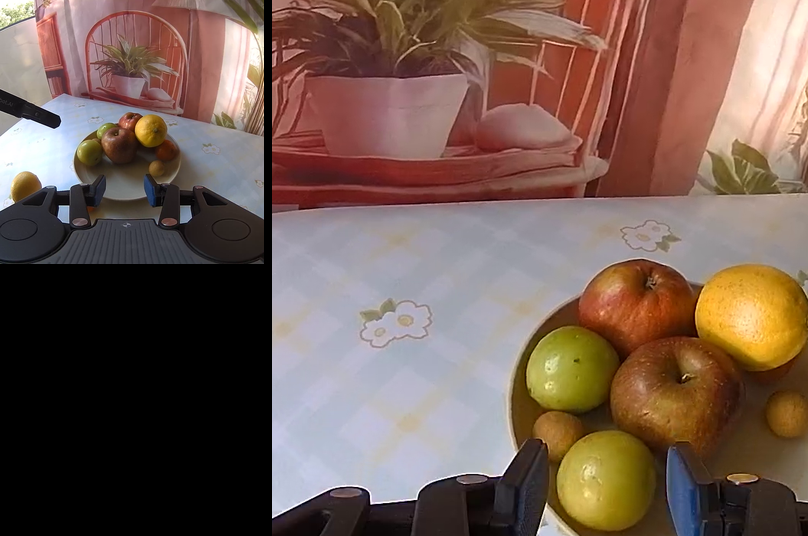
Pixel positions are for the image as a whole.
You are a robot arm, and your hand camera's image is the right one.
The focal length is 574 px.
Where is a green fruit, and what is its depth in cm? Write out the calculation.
Position in the image: (604, 481)
Endpoints: (603, 430), (609, 532)
Span in pixels = √((609 − 603)² + (532 − 430)²) = 102 px
Real span ≈ 4.5 cm
Depth = focal length × real span ÷ span in pixels = 574 × 4.5 ÷ 102 = 25.3 cm
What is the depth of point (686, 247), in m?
0.44
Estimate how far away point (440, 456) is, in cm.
28.0
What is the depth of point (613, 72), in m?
0.49
